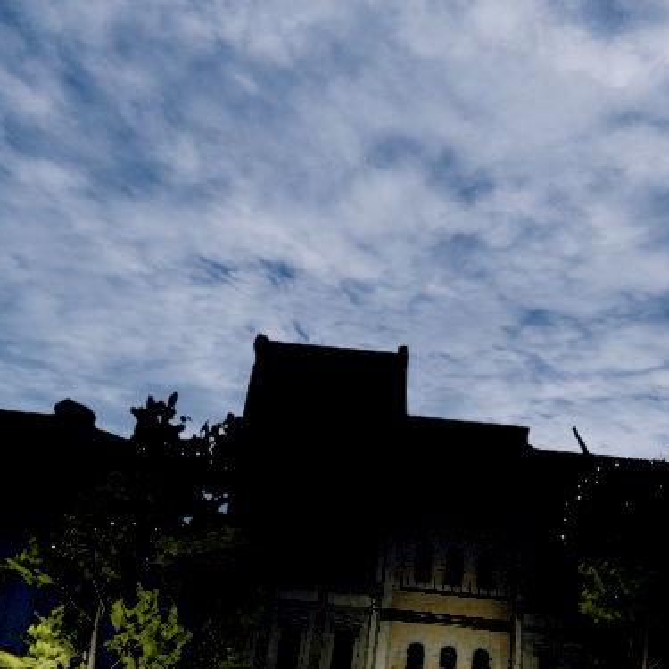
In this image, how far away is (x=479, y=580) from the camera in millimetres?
17375

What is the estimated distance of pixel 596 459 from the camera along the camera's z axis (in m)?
17.3

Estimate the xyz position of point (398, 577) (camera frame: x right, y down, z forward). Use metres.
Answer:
(2.19, 7.67, 17.62)

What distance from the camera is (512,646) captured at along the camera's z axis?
52.9ft

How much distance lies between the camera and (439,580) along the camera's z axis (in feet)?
57.1

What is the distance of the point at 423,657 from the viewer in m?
16.9

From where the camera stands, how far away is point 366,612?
1720cm

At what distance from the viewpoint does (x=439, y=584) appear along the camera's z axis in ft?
57.0

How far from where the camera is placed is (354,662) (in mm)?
16925

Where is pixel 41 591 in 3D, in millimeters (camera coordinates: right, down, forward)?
(-8556, 7873, 18806)

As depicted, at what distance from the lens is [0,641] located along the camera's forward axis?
18278 mm
